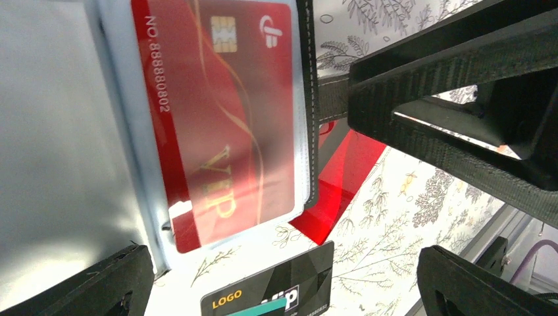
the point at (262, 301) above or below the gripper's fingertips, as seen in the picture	below
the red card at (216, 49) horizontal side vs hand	left
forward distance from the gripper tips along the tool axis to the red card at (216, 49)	3 cm
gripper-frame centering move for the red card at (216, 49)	left 2 cm, up 6 cm
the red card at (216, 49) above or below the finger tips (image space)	above
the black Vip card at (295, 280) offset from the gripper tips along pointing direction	5 cm
